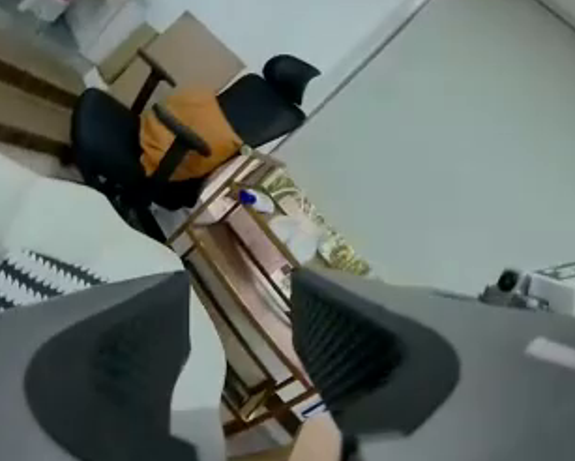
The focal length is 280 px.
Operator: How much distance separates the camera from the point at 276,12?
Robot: 120.0 cm
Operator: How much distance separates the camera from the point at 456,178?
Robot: 128.2 cm
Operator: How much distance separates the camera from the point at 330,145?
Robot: 140.0 cm
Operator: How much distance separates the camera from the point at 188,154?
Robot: 88.9 cm
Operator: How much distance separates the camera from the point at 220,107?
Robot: 109.9 cm
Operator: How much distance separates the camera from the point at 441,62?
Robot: 123.4 cm
